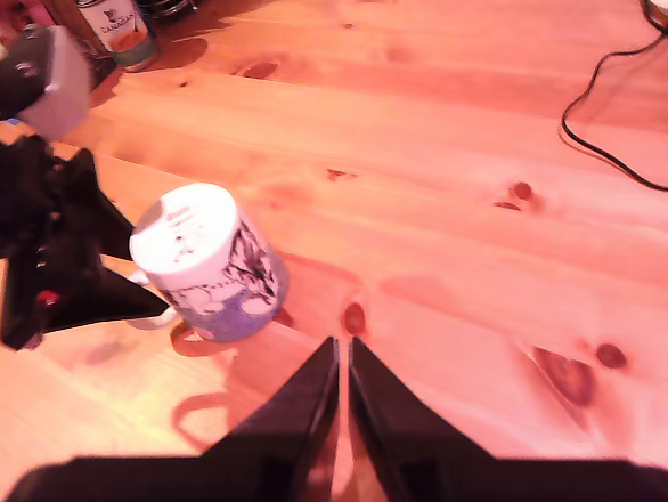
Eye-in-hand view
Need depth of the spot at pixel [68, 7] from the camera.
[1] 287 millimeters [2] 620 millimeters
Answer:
[2]
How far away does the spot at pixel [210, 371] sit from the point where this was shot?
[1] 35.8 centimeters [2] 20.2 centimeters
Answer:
[1]
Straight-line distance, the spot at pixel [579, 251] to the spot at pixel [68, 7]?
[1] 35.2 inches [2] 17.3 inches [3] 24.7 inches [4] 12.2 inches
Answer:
[3]
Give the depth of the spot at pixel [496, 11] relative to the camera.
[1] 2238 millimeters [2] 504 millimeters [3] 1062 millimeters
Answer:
[2]
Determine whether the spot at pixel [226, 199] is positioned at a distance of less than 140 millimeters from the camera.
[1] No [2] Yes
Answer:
[1]
